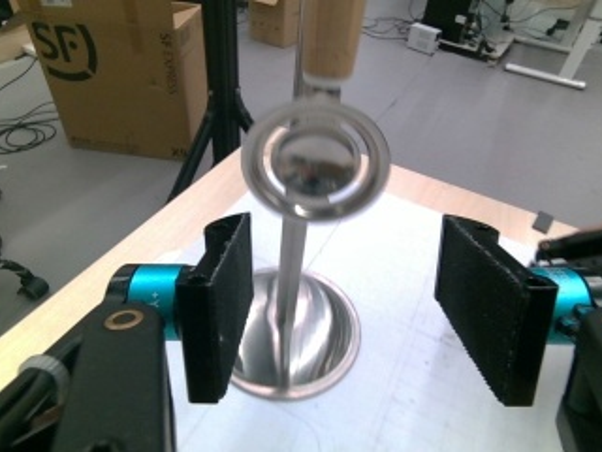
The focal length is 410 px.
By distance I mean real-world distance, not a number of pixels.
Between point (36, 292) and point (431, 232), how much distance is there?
1070 mm

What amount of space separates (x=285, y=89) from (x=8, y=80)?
1.363m

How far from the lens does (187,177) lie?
1393 mm

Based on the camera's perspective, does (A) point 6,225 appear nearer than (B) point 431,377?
No

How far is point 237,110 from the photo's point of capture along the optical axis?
1404mm

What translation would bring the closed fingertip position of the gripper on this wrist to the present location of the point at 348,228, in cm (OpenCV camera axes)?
(4.9, -0.4, 39.5)

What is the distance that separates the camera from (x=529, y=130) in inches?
82.84

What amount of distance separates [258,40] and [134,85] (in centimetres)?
147.7

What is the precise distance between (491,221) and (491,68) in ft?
8.544

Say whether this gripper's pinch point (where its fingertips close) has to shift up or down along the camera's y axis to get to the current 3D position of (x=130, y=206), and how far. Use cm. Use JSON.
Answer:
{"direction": "up", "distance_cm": 7.6}

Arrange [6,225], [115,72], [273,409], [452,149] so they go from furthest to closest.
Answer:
[452,149]
[115,72]
[6,225]
[273,409]

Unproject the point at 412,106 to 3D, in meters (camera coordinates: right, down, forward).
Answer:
(0.604, -0.643, 2.185)

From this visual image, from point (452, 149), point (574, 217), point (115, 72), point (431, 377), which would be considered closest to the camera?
point (431, 377)

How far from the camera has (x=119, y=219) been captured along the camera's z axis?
1.356 meters

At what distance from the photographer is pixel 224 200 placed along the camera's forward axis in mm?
544

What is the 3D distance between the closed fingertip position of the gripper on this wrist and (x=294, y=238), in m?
0.200

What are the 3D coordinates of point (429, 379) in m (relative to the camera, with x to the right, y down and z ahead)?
(0.117, 0.139, 0.368)

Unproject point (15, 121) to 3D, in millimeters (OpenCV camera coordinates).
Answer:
(-1206, -443, 1736)

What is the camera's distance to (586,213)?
1.610 metres

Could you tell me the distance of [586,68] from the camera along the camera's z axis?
2918 millimetres

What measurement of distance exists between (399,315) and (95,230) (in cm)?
117.3

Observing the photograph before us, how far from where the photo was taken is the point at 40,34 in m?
1.342

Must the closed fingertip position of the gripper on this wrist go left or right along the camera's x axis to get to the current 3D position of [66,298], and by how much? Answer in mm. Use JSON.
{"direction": "left", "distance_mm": 249}

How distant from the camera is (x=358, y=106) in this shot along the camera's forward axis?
2.133 meters

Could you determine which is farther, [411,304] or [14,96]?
[14,96]

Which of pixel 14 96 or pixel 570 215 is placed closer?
pixel 570 215

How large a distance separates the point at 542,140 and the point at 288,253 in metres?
2.159
